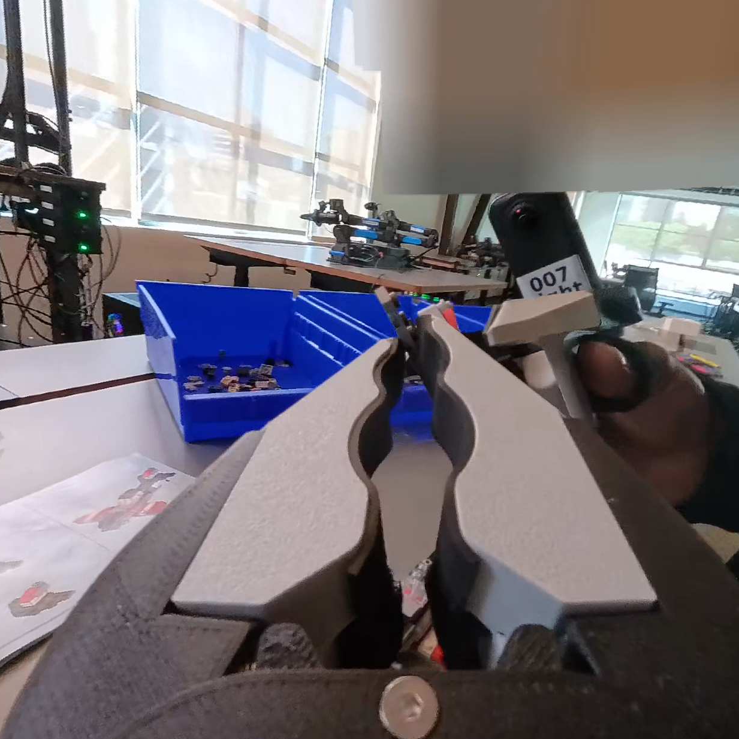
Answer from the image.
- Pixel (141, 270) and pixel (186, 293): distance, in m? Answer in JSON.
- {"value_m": 2.698}
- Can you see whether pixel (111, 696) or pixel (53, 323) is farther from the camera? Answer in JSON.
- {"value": "pixel (53, 323)"}
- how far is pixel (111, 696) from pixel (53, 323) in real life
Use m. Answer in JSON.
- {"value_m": 1.988}
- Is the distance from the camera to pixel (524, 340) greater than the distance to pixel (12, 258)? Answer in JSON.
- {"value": false}
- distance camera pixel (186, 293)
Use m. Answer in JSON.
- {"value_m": 0.682}
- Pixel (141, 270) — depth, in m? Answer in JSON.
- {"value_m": 3.089}
